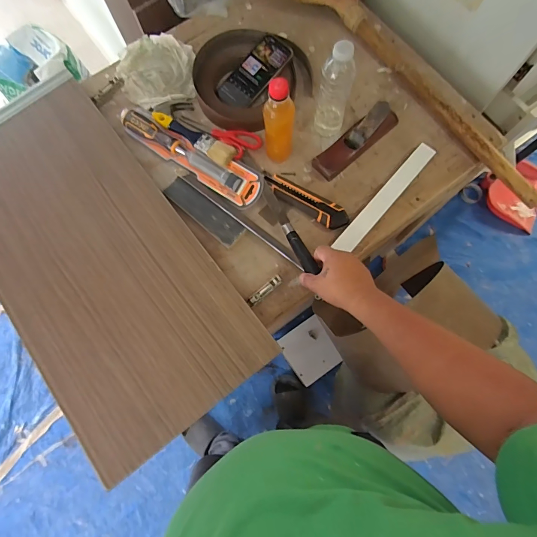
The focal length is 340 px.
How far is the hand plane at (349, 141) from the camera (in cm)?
65.8
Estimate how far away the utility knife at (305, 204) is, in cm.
64.8
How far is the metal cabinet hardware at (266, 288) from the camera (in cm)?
59.6
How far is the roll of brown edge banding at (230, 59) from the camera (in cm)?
70.2
